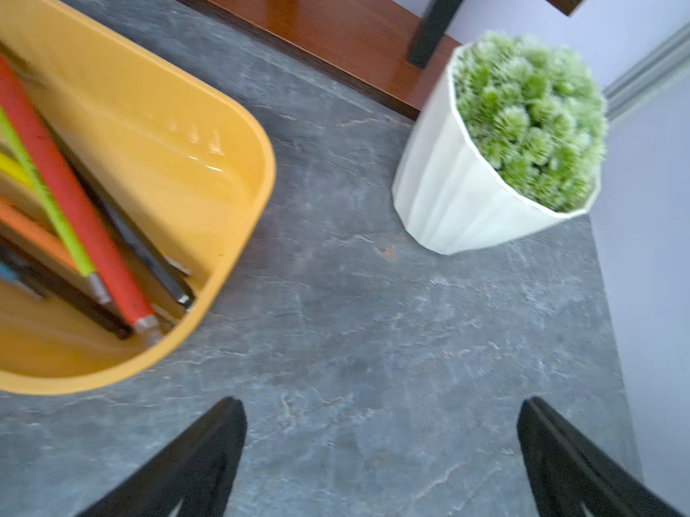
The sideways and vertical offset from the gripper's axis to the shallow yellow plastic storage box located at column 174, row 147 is 0.156 m to the left and 0.056 m up.
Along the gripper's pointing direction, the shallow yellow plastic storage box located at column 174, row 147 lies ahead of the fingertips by 0.165 m.
